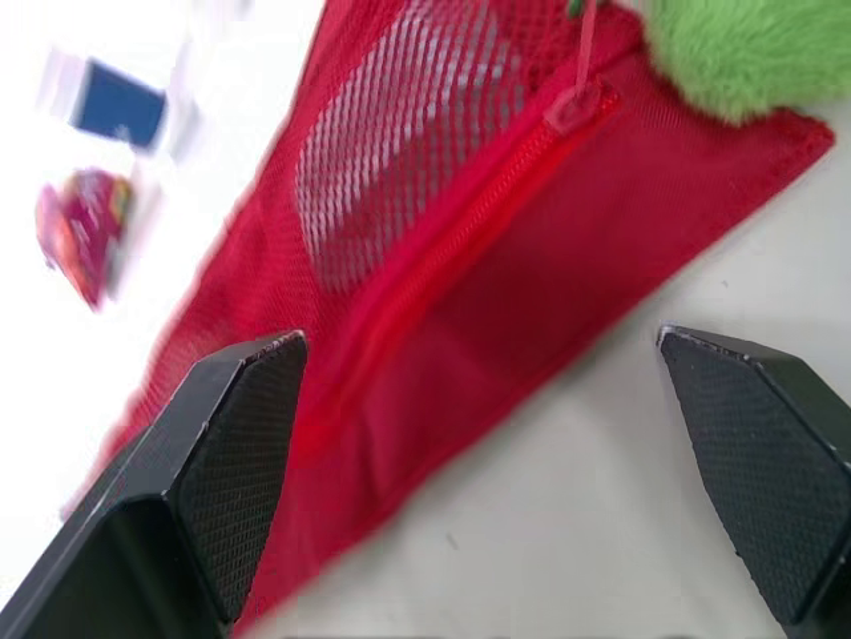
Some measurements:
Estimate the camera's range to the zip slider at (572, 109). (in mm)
97mm.

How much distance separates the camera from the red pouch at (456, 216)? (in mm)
Somewhere near 106mm.

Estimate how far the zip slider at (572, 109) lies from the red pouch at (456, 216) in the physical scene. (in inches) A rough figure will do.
My estimate is 1in.

